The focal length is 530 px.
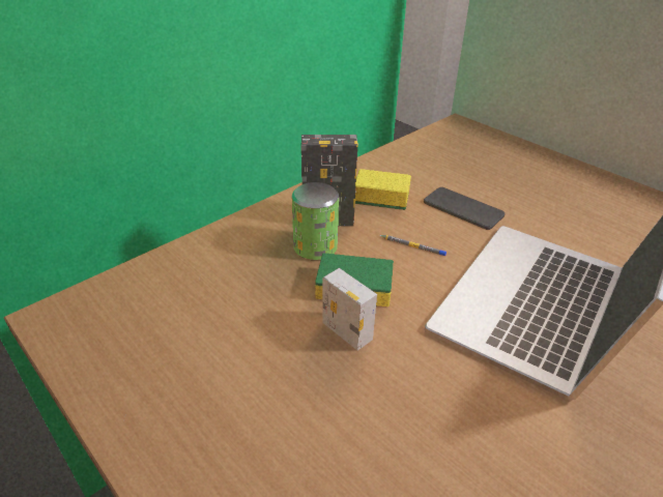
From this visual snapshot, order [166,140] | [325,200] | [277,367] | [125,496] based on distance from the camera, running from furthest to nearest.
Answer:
[166,140] > [325,200] > [277,367] > [125,496]

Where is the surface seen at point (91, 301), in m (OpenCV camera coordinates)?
(-0.357, 0.079, 0.790)

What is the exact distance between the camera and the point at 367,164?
1.14 meters

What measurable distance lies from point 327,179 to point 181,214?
16.69 inches

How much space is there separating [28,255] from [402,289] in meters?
0.68

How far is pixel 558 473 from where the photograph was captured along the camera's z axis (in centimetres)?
58.6

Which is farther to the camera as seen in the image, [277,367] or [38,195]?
[38,195]

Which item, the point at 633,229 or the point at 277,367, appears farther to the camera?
the point at 633,229

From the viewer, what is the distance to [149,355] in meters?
0.71

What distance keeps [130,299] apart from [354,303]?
352 millimetres

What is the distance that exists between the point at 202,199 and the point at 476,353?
720mm

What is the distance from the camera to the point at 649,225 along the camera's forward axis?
0.97m

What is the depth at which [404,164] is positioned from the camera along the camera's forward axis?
3.737 ft

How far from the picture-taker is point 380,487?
57.1cm

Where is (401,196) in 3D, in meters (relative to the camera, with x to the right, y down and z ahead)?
(0.129, -0.097, 0.980)

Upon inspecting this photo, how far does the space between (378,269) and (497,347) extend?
204 mm

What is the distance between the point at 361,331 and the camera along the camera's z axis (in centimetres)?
70.3

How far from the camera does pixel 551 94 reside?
1.15m

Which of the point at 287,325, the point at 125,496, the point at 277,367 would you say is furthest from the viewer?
the point at 287,325

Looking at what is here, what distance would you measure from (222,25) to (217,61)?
0.07 meters

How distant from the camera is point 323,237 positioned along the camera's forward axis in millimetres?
845

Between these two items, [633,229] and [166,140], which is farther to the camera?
[166,140]

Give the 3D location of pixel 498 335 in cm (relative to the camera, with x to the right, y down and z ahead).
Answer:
(23.1, 12.1, 73.0)
